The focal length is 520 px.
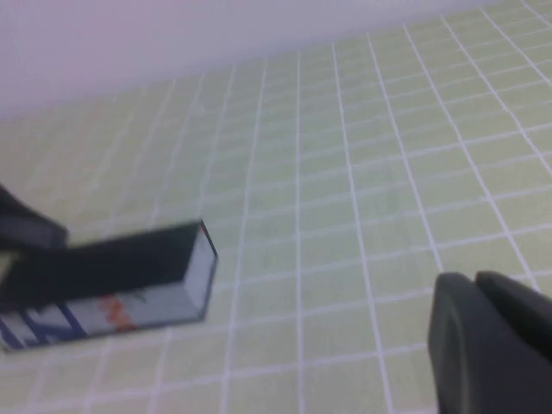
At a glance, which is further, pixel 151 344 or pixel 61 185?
pixel 61 185

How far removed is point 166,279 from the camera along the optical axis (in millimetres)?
358

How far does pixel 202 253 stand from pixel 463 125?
0.839ft

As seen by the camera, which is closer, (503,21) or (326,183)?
(326,183)

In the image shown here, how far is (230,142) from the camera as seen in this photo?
56.5 centimetres

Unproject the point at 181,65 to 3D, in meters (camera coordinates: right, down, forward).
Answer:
(-0.140, -0.231, 0.792)

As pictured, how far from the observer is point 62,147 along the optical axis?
0.697 metres

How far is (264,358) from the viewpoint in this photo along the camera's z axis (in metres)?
0.327

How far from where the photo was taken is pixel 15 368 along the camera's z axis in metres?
0.390

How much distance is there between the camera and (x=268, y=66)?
2.399 feet

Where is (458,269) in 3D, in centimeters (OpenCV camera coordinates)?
(11.7, 3.3, 33.5)

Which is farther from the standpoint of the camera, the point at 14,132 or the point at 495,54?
the point at 14,132

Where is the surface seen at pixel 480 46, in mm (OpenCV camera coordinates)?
(231, -193, 590)

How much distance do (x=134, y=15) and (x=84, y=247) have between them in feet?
1.512

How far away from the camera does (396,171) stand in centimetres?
43.5

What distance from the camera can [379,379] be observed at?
293 mm

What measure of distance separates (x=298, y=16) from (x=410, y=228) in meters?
0.466

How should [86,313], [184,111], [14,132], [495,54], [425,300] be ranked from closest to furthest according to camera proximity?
[425,300] < [86,313] < [495,54] < [184,111] < [14,132]

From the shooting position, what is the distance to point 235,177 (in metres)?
0.501

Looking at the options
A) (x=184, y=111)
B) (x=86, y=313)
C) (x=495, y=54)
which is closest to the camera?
(x=86, y=313)

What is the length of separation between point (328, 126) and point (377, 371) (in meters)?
0.296

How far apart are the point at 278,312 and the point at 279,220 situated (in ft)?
0.321

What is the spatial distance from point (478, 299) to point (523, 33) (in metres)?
0.588
